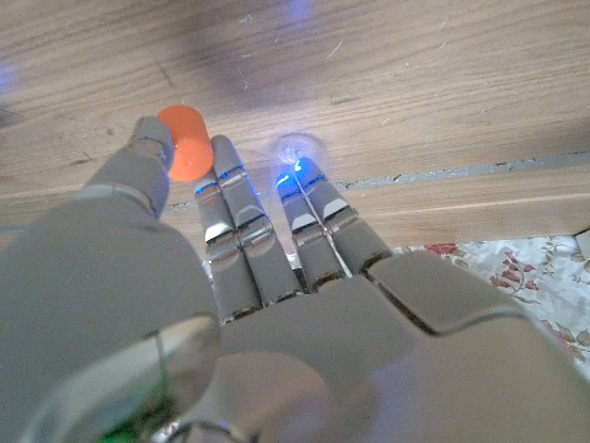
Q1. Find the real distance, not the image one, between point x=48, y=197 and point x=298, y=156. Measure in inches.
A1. 13.8 in

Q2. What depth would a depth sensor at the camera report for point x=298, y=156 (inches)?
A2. 11.7 in

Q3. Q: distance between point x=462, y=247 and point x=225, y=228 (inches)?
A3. 21.7 in

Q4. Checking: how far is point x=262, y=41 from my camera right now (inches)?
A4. 7.3 in

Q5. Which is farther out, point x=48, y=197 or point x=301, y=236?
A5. Point x=48, y=197

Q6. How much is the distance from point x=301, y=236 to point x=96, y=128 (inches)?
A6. 9.5 in

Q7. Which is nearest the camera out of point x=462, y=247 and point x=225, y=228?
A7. Point x=225, y=228

